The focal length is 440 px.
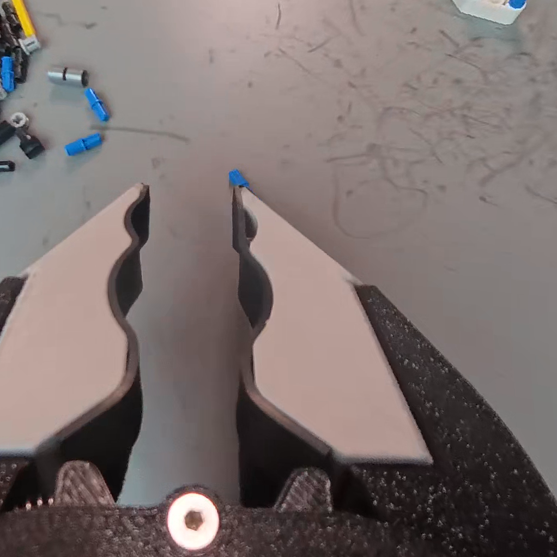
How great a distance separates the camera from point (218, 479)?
153 millimetres

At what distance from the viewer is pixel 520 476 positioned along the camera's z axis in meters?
0.071

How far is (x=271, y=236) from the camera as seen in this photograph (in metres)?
0.111

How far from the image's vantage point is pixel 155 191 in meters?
0.171

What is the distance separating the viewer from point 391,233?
176 mm

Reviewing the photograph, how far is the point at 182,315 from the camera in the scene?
162 mm

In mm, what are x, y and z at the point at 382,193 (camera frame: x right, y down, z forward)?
(37, -34, 179)

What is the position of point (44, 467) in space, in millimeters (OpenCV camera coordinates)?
(-34, 27, 60)

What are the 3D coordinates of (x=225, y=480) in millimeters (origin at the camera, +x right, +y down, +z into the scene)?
(-20, 67, 153)

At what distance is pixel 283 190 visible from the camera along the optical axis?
0.176 metres

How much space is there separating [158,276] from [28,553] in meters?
0.123

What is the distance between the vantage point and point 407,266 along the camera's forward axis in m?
0.174

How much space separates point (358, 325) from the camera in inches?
3.56
